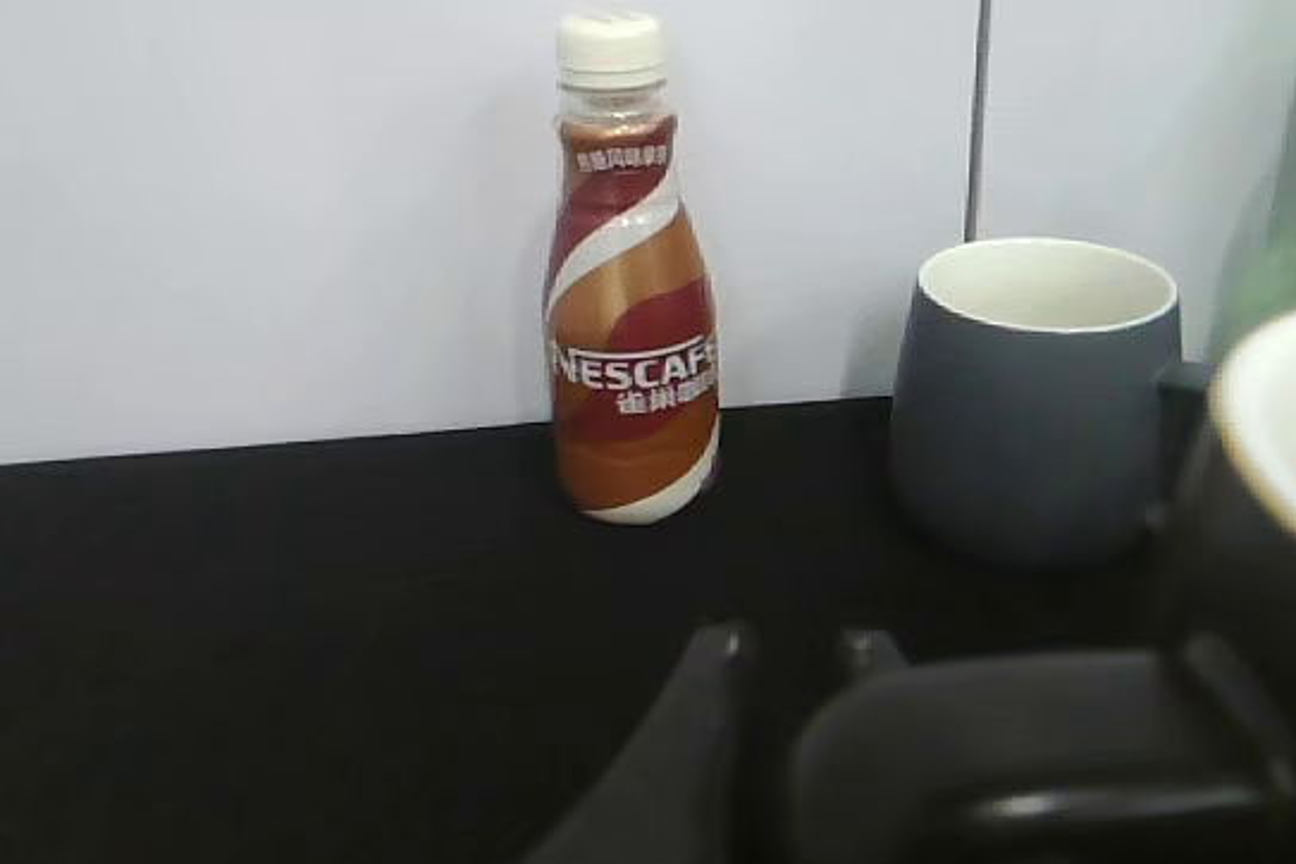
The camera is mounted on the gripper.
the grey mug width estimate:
81 millimetres
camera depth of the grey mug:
334 millimetres
